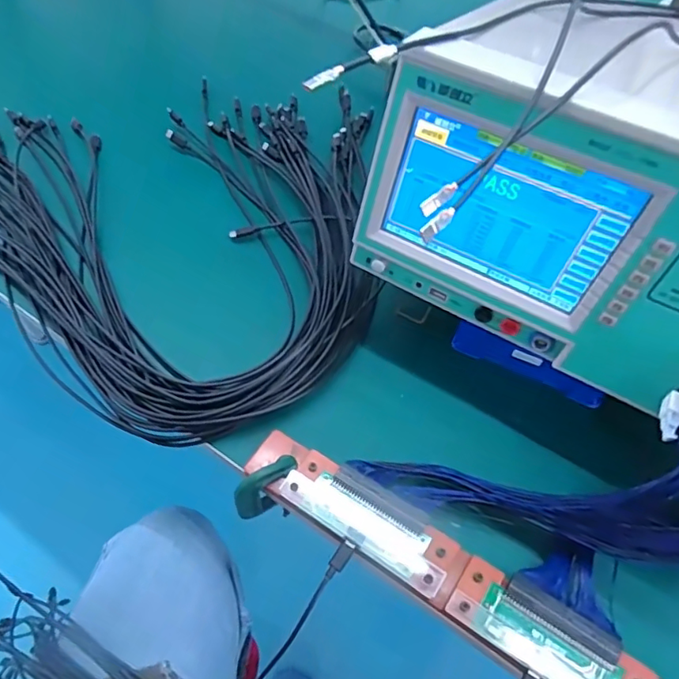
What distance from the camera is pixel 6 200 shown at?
0.59m

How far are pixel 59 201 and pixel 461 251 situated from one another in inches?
18.14

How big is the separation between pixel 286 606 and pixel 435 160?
3.009 ft

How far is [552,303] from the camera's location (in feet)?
1.34

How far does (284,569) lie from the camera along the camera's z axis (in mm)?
1041

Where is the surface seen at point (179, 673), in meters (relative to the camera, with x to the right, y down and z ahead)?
(-0.150, 0.315, 0.465)

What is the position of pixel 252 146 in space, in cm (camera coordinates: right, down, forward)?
(-10.9, -23.4, 67.4)

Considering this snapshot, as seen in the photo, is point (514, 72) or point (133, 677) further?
point (133, 677)

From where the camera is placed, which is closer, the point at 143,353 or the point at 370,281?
the point at 143,353

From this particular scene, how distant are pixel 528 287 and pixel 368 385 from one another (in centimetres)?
16.7

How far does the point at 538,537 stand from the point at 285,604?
2.442ft

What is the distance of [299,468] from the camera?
0.44m

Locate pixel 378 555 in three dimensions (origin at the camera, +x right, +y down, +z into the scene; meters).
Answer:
(0.029, 0.165, 0.401)

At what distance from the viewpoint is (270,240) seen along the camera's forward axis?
1.979 ft

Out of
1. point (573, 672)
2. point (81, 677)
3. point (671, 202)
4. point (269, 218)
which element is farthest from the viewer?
point (269, 218)

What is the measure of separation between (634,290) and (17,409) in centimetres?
173.9

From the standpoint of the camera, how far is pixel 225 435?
1.530ft

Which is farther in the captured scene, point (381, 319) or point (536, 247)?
point (381, 319)

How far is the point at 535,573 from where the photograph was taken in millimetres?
407

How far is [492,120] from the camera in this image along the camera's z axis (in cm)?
35.9

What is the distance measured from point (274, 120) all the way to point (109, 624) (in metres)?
0.61

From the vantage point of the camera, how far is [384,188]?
41.8cm

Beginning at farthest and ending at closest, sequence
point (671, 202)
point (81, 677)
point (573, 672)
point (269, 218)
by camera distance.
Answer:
point (269, 218) → point (81, 677) → point (573, 672) → point (671, 202)
